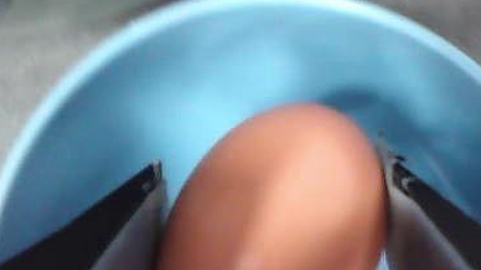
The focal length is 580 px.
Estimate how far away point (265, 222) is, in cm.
10.2
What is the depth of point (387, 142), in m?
0.16
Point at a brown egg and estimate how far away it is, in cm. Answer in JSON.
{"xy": [273, 239], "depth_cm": 10.1}
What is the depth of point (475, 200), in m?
0.14
